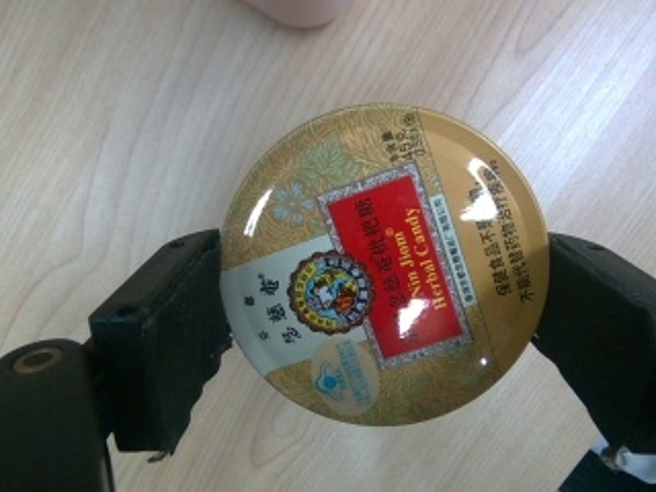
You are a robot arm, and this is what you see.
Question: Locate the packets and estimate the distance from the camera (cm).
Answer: not found

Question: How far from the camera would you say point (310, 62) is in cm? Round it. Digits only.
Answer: 18

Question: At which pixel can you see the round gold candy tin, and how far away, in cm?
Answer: (386, 269), 9cm

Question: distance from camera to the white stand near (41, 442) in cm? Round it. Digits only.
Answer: not in this picture

